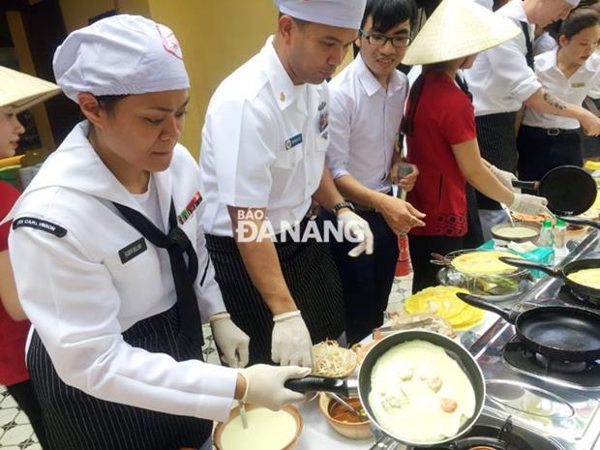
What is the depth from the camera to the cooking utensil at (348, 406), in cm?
108.0
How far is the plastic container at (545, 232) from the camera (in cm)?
182.4
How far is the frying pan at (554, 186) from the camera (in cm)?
192.6
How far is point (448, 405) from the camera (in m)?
0.888
